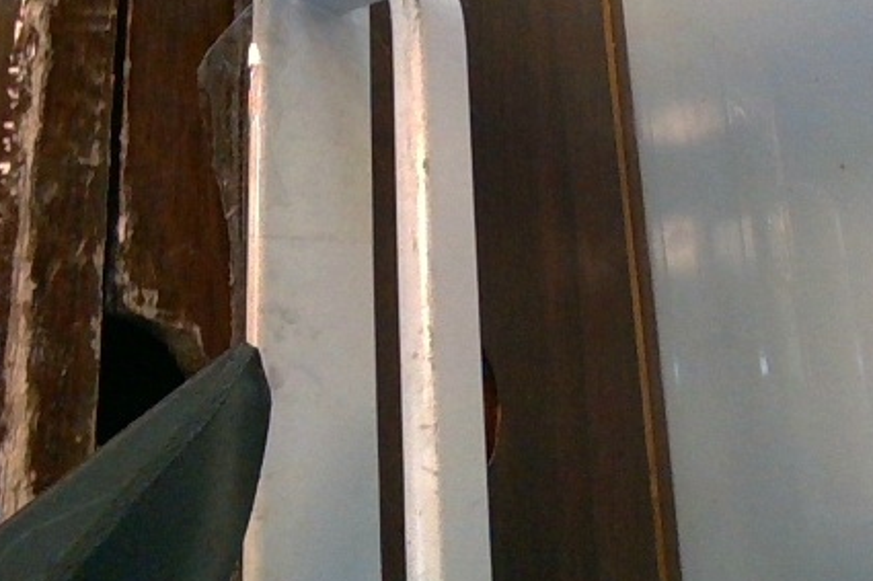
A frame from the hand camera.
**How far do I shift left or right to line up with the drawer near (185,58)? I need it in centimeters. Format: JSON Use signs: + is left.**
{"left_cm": 6.3}

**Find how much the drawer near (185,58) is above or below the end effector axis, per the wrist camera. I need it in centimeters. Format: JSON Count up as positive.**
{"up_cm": 2.1}

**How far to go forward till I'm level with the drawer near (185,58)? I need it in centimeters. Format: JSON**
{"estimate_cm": 5.2}

